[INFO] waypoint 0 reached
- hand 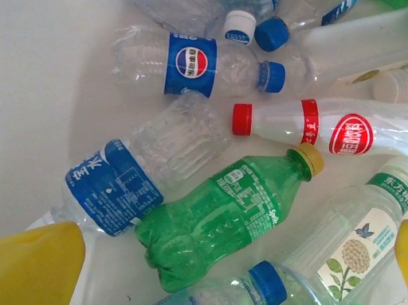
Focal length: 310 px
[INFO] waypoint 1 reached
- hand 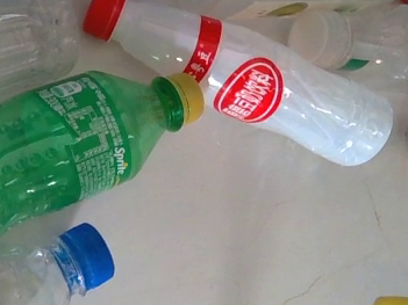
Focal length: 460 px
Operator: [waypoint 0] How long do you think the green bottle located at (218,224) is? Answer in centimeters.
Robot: Best guess, 15.5 cm.
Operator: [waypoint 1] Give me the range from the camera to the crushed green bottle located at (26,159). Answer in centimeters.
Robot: 19.8 cm from the camera.
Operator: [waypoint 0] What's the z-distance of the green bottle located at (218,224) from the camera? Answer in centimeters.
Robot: Maybe 22.3 cm.
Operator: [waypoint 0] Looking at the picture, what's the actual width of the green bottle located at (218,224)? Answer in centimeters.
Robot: Approximately 5.7 cm.
